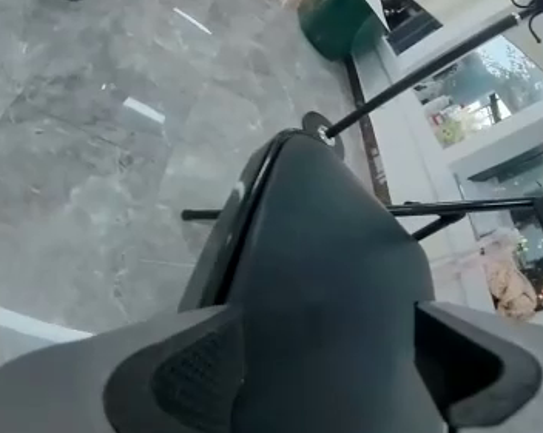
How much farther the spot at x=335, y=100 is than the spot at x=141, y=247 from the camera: 86.2 cm.
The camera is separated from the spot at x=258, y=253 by 13.0 cm.
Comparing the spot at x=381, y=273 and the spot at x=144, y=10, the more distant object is the spot at x=144, y=10.
